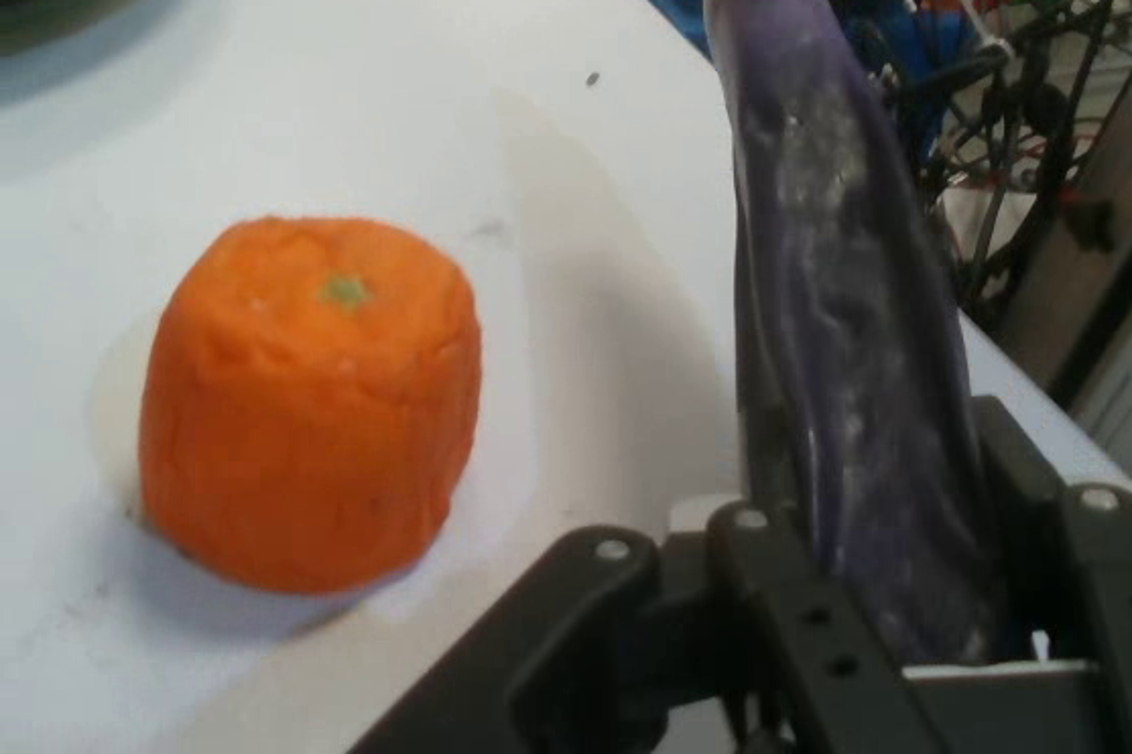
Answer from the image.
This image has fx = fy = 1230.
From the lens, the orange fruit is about 20.0 cm away.
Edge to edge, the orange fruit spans 5.8 cm.
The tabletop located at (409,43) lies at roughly 37.5 cm from the camera.
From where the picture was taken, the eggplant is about 17.0 cm away.
